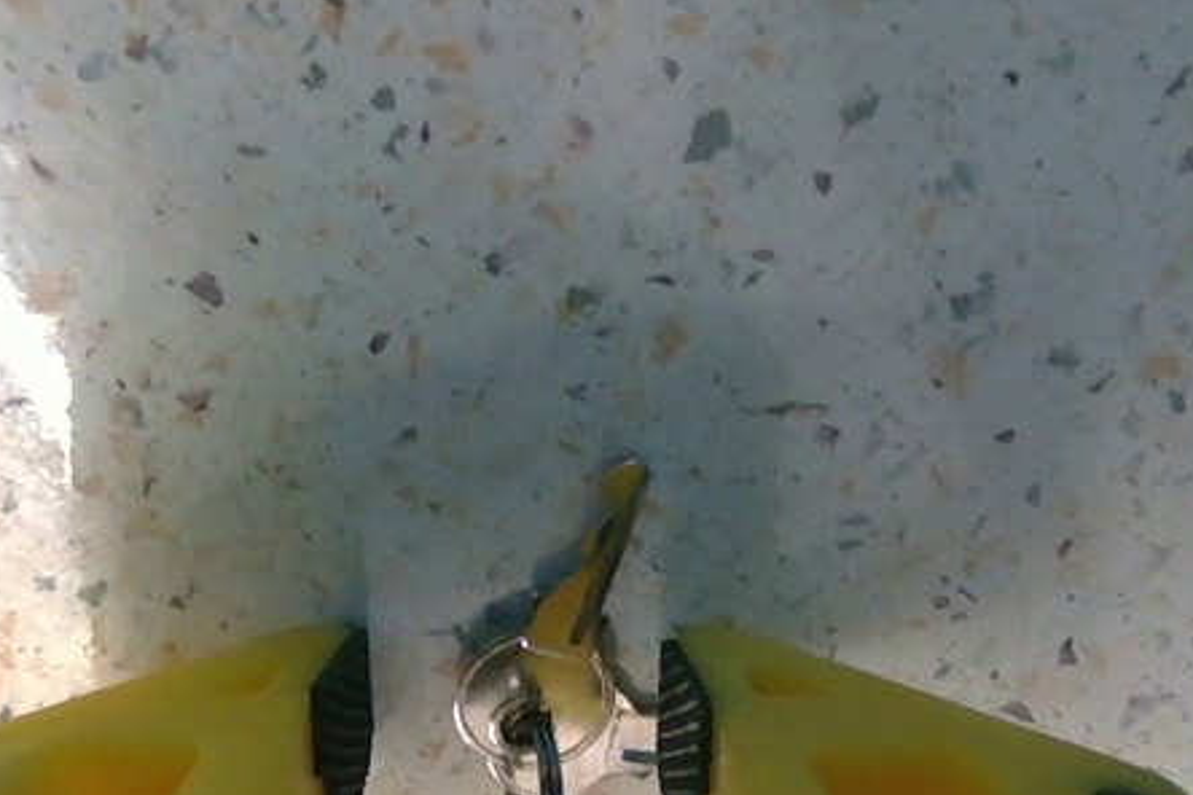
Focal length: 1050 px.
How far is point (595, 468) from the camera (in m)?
0.09
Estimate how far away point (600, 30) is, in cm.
7.6
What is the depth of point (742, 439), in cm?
8.8
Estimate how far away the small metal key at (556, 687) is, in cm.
9.5
